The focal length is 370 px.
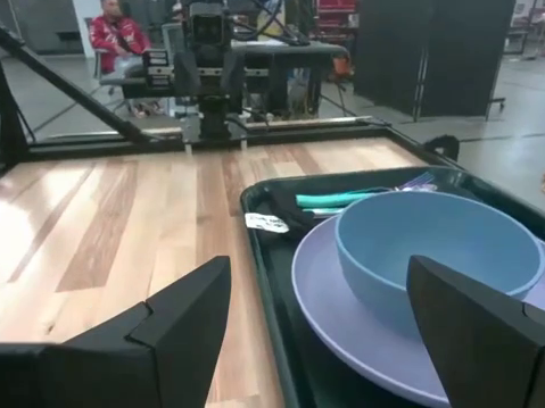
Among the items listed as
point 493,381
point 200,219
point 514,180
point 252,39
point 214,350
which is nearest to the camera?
point 493,381

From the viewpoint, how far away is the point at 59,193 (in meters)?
0.557

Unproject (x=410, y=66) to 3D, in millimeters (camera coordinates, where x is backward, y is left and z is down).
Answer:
(-4095, -1547, -1544)

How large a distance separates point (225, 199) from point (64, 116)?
163.71 inches

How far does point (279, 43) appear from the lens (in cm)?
127.1

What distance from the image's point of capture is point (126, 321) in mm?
67

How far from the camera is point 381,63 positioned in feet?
14.845

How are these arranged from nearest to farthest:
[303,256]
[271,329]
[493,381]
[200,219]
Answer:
[493,381], [271,329], [303,256], [200,219]

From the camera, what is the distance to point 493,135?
11.818ft

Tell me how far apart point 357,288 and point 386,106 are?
4779mm

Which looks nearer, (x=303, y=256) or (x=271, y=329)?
(x=271, y=329)

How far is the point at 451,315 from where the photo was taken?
0.269ft

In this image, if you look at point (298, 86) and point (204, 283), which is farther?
point (298, 86)

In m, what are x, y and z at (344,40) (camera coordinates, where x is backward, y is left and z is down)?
(-4.927, -0.964, -2.196)

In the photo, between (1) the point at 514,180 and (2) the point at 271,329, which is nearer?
(2) the point at 271,329

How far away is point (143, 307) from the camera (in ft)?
0.237

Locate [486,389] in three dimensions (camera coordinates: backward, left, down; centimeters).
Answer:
(-7.0, -4.2, 3.6)

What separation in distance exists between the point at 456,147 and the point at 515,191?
2.332 m

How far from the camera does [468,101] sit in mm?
4100

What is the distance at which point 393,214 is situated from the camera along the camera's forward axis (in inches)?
13.47

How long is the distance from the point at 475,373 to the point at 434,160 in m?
0.622

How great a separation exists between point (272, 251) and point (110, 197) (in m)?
0.281

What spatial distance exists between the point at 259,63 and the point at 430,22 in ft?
10.903
